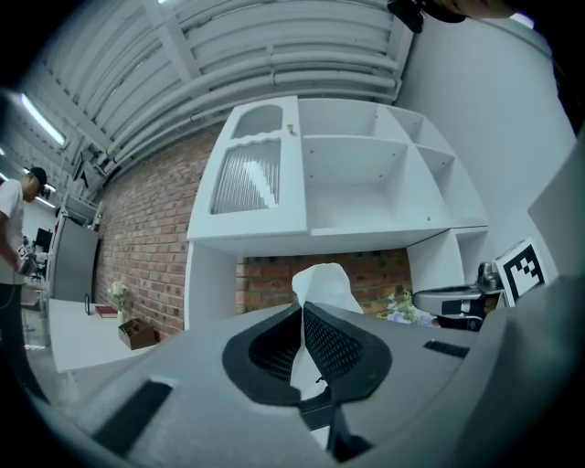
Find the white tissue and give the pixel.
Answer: (323, 285)
